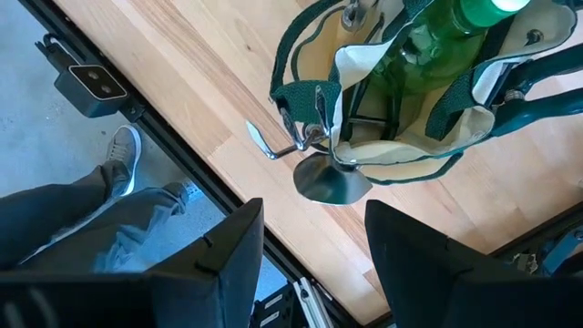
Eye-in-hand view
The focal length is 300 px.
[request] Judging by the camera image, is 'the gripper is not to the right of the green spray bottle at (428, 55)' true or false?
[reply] True.
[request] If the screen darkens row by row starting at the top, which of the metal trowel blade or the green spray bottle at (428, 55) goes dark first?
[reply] The green spray bottle.
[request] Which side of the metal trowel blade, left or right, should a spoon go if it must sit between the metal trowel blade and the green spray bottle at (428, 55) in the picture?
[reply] Right.
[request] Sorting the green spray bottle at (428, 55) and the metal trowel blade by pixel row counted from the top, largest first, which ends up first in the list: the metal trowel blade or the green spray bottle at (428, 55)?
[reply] The metal trowel blade.
